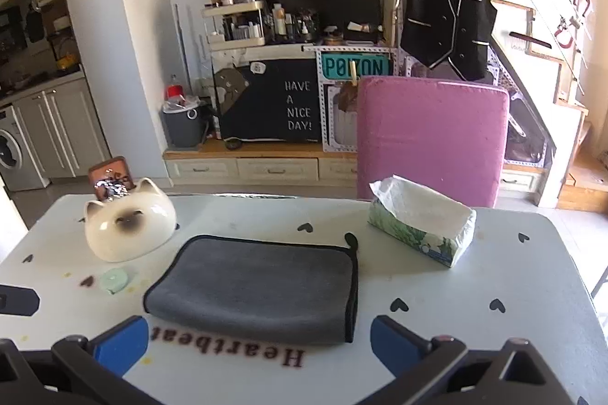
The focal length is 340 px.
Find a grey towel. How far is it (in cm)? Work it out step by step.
Location: (232, 287)
Endpoints: (147, 290), (357, 289)
Size in pixels = sqrt((357 - 147)^2 + (290 - 289)^2) = 210 px
Real size ≈ 30.0 cm
Distance from the camera = focal length * real size / size in pixels = 340 * 30.0 / 210 = 48.6 cm
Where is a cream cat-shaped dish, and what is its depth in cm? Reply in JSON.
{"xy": [130, 226], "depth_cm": 55.8}
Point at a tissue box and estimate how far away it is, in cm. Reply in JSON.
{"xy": [430, 222], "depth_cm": 47.1}
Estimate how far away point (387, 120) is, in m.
1.40
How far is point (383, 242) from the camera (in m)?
0.55
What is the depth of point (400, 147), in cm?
144.9
